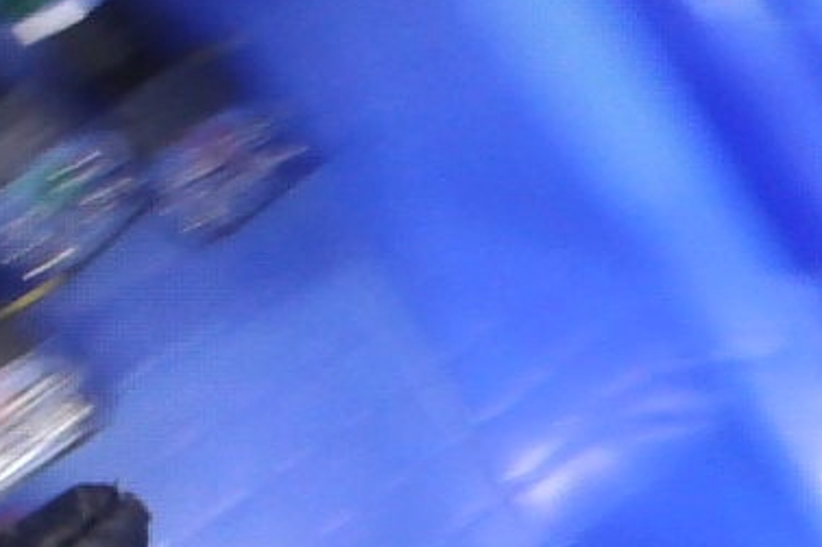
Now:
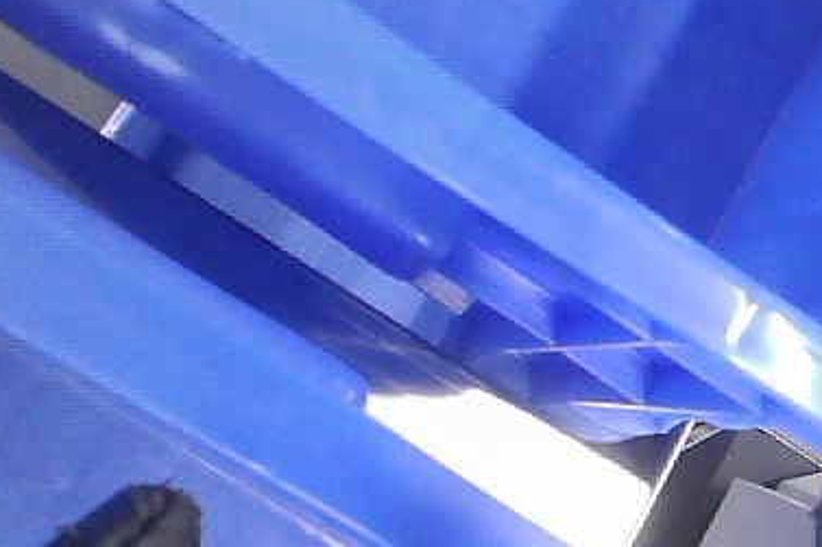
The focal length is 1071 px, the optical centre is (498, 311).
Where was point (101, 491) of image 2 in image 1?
[342, 387]
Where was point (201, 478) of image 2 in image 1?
[427, 416]
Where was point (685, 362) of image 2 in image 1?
out of view
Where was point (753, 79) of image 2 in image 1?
out of view
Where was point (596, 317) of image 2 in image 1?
out of view
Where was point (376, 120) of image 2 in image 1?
out of view
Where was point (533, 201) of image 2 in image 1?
out of view
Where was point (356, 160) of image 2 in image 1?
out of view
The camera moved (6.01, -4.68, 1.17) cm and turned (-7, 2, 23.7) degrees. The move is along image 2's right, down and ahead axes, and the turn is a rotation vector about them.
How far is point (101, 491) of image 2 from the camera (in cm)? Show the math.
Same point in image 1: (342, 387)
Lens distortion: small
With the camera's turn undone = (342, 387) rotated by (7, -2, -23.7) degrees = (323, 324)
Parallax in x = 323 - 101 = 222 px
Pixels from centre = 323 - 498 = -175 px
Depth = (focal length × move right - pixels from centre × move ahead) / parallax = (1071 × 6.01 - (-175) × 1.17) / 222 = (6436.71 - (-204.75)) / 222 = 6641.46 / 222 = 29.9 cm
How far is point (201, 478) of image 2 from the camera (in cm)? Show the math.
Same point in image 1: (427, 416)
Lens distortion: small
With the camera's turn undone = (427, 416) rotated by (7, -2, -23.7) degrees = (412, 316)
Parallax in x = 412 - 201 = 211 px
Pixels from centre = 412 - 498 = -86 px
Depth = (focal length × move right - pixels from centre × move ahead) / parallax = (1071 × 6.01 - (-86) × 1.17) / 211 = (6436.71 - (-100.62)) / 211 = 6537.33 / 211 = 31.0 cm
